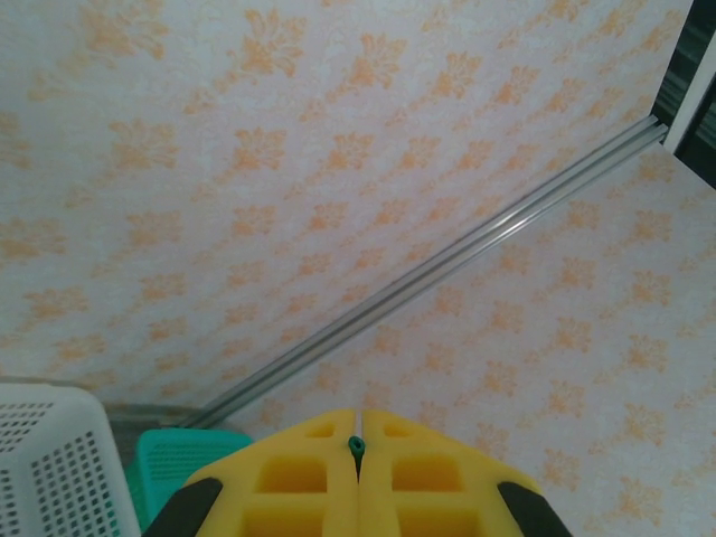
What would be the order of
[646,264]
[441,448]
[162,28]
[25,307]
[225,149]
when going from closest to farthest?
1. [441,448]
2. [162,28]
3. [225,149]
4. [25,307]
5. [646,264]

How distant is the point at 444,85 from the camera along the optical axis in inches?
16.47

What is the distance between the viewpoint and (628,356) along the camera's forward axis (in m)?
0.608

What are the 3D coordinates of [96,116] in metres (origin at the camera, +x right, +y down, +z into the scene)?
(-0.172, -0.103, 0.293)

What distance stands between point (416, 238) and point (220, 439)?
443 millimetres

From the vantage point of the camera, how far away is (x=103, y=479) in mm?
498

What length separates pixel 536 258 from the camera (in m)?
0.692

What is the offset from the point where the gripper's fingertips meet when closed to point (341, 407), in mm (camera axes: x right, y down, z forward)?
(-19, 197, 645)

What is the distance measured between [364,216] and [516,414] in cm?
37.0

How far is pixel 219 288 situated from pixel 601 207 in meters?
0.577

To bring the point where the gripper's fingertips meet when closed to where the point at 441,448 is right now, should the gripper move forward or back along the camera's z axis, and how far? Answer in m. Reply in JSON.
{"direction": "back", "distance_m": 0.019}

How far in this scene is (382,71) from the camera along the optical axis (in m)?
0.371

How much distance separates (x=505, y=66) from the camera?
1.426 ft

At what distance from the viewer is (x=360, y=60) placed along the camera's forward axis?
35.3 cm

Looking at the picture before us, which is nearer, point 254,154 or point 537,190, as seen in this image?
point 254,154

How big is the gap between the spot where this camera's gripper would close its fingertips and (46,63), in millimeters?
287

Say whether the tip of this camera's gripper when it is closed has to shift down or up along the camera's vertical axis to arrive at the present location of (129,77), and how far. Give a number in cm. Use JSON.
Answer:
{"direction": "up", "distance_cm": 15.9}

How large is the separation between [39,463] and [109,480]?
0.304 feet

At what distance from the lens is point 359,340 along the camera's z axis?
2.492ft

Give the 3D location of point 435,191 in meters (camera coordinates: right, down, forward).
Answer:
(0.107, -0.100, 0.567)

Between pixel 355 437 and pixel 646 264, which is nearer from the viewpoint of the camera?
pixel 355 437

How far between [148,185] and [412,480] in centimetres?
35.1

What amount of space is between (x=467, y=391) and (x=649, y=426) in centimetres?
23.9

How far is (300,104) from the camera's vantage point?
36.2 cm

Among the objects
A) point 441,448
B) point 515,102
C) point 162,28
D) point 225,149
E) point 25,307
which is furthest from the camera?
point 515,102

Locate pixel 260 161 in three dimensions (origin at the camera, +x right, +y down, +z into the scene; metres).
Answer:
(-0.083, -0.096, 0.392)
